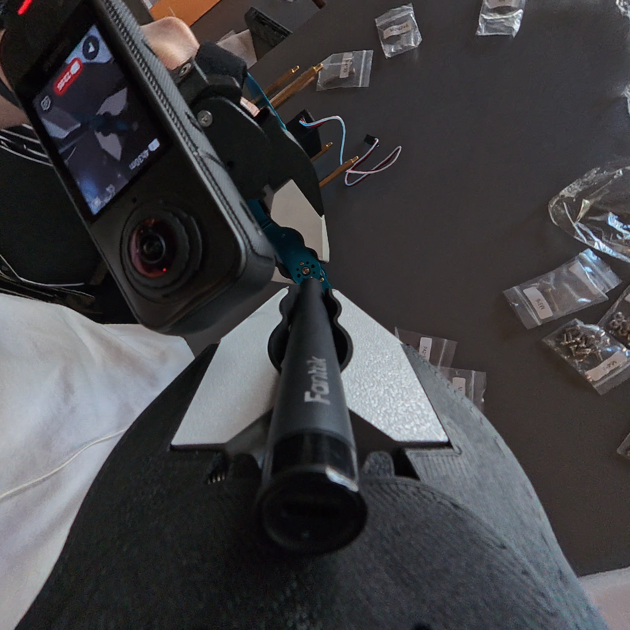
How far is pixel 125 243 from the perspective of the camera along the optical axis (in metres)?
0.074

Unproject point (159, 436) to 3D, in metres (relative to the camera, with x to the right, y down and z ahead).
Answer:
(-0.038, 0.030, 0.065)

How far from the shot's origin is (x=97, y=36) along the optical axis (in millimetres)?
75

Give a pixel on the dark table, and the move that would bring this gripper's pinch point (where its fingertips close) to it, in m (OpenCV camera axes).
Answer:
(460, 211), offset (0.149, -0.092, 0.114)

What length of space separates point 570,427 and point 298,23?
1092mm

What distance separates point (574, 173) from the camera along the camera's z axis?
0.249m

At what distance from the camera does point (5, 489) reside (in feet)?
0.528

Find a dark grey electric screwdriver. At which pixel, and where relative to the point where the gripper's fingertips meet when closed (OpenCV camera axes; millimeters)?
[315,385], offset (2, 31, -88)

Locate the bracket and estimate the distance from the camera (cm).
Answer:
(305, 269), 22.2 cm

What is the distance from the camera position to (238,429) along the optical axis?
6.7cm

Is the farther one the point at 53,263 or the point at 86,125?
the point at 53,263

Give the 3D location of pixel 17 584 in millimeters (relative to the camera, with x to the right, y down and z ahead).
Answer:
(-166, 151, 148)

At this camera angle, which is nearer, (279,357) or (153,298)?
(153,298)

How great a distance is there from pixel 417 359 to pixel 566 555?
0.937ft

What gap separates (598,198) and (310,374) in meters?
0.332

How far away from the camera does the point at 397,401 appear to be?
0.074 m

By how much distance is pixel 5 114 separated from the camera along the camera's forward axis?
188mm

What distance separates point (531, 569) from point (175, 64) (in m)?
0.206

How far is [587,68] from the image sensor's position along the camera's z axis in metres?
0.256

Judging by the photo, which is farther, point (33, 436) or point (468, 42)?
point (468, 42)
